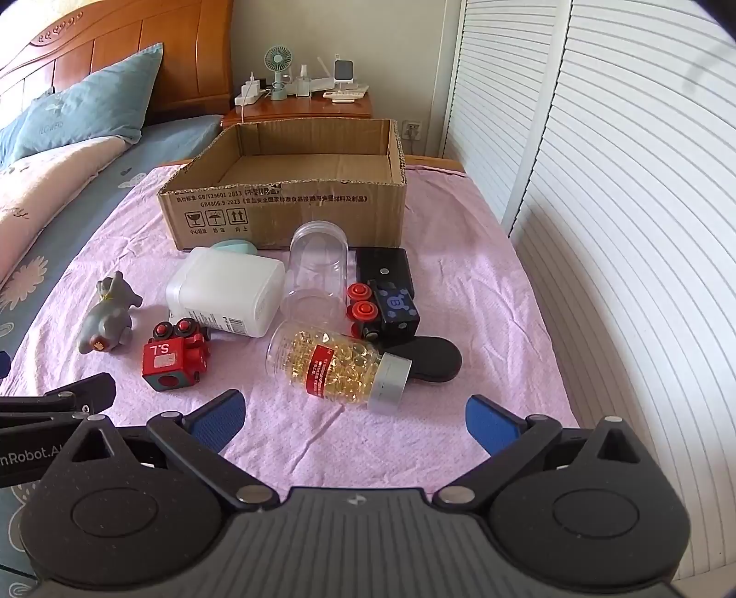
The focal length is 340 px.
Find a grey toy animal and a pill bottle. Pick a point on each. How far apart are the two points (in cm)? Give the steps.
Grey toy animal: pixel (108, 324), depth ≈ 22.9 cm
Pill bottle: pixel (333, 366), depth ≈ 21.2 cm
Gap in the image plane ≈ 19.1 cm
Depth gap = 22.9 - 21.2 = 1.7 cm
Straight-line distance = sqrt(gap in the image plane^2 + depth gap^2) = sqrt(19.1^2 + 1.7^2) = 19.2 cm
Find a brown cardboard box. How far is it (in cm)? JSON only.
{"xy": [272, 169], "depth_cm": 46.1}
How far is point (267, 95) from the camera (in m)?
1.06
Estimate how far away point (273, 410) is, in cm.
23.3
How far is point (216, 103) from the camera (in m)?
0.98
